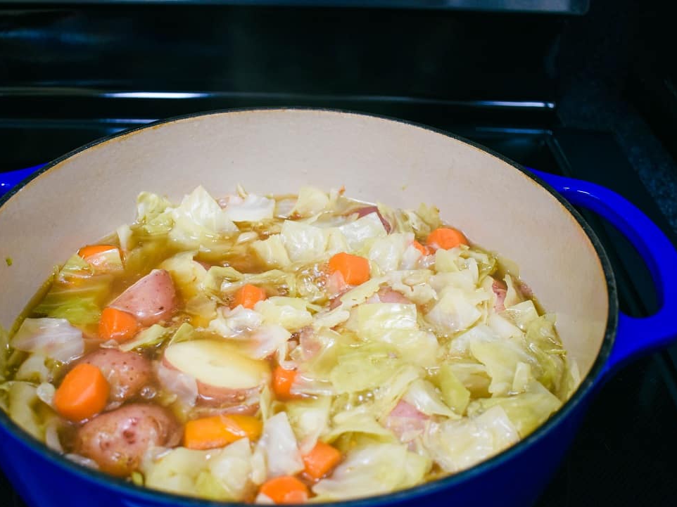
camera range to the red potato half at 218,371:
18.2 inches.
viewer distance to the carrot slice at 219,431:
17.1 inches.
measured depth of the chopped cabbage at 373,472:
16.2 inches.
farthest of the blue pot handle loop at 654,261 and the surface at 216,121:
The surface at 216,121.
